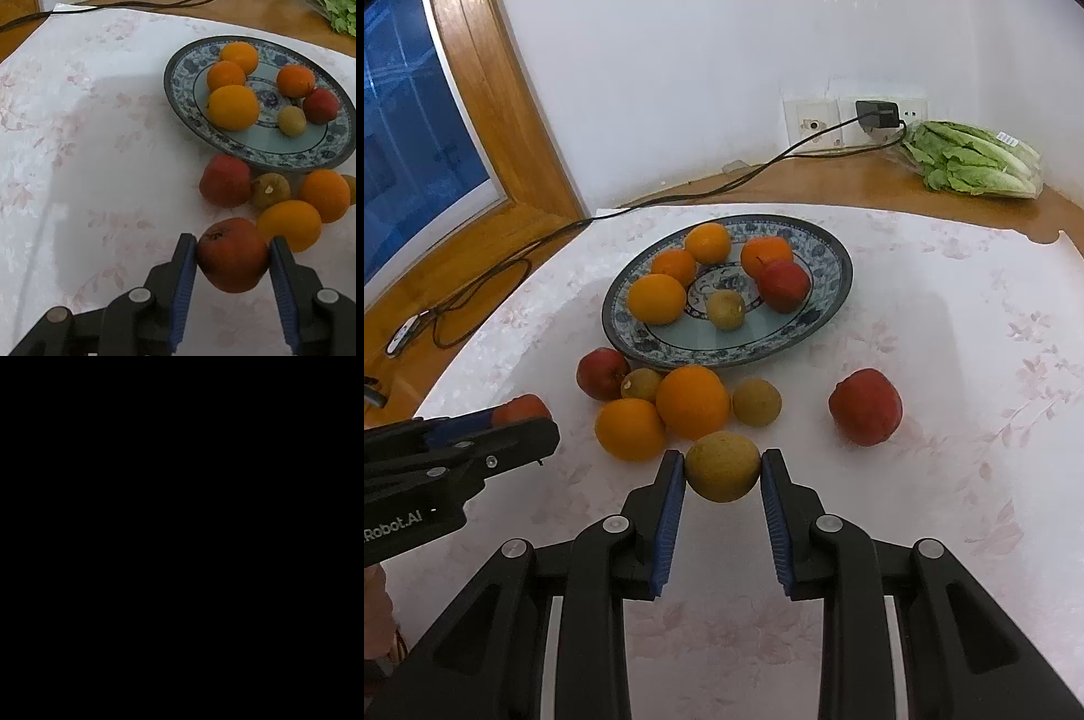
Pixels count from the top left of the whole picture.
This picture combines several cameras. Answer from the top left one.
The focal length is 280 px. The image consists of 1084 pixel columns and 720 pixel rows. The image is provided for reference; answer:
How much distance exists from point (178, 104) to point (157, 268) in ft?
0.447

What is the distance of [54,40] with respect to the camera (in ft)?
0.892

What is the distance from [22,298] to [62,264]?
0.034 meters

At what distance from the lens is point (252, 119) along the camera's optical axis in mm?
190

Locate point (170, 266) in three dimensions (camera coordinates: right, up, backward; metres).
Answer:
(-0.004, -0.031, -0.097)

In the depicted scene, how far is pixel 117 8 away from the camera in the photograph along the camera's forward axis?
1.090ft

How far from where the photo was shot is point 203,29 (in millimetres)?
312

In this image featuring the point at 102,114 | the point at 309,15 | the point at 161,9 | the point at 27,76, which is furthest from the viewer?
the point at 309,15

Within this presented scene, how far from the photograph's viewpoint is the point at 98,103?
216 millimetres

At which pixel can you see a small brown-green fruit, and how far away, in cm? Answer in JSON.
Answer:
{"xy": [292, 121], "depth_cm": 19.4}

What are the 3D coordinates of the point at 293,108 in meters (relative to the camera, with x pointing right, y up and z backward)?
(0.088, 0.054, -0.197)

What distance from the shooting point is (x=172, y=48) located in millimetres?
273

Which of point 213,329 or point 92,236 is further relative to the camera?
point 92,236

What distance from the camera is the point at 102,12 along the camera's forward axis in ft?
1.042

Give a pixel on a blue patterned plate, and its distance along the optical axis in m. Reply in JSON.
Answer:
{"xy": [346, 138], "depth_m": 0.200}

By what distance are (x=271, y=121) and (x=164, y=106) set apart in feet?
0.286

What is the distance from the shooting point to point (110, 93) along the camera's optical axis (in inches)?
8.81

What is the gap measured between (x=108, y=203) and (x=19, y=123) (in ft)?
0.358

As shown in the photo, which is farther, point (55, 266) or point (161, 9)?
point (161, 9)

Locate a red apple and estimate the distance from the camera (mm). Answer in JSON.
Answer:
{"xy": [321, 106], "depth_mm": 200}
